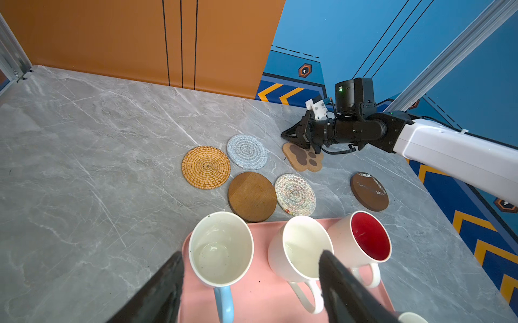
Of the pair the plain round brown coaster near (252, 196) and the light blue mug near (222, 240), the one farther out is the plain round brown coaster.
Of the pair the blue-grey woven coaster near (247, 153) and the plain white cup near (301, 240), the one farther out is the blue-grey woven coaster.
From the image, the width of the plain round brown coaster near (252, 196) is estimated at 10.8 cm.
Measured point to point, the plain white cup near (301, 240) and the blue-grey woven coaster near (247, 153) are 22.9 cm apart.
